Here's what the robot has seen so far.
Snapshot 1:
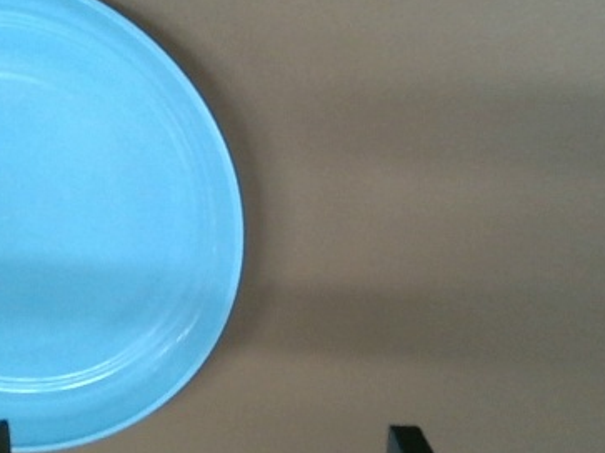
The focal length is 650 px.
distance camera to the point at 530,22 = 25.1 cm
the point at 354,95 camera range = 25.5 cm
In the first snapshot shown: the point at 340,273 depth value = 27.8 cm
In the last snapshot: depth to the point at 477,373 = 29.7 cm
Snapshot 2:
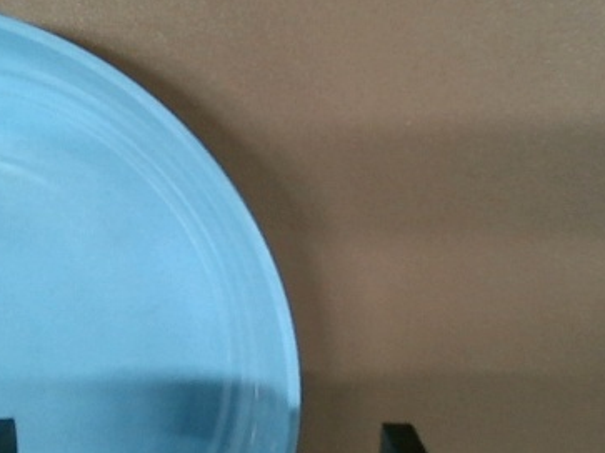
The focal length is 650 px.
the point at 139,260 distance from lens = 17.7 cm
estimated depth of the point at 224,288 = 17.5 cm
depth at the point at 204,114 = 17.4 cm
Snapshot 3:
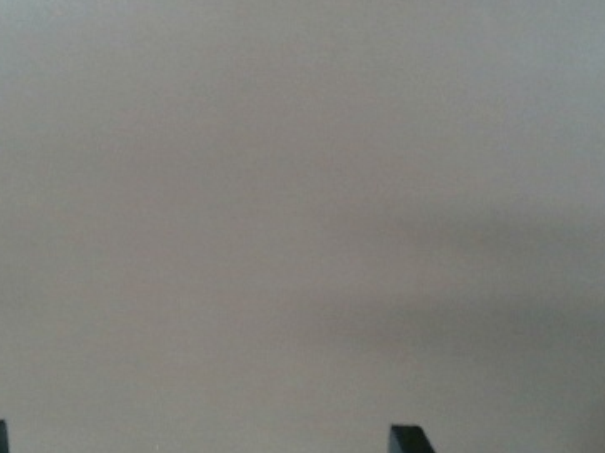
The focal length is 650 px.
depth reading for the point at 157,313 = 57.2 cm
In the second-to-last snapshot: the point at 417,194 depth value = 17.8 cm
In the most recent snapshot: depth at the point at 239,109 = 53.2 cm
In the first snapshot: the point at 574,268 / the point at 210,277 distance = 15.4 cm
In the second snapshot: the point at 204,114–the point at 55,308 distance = 7.0 cm
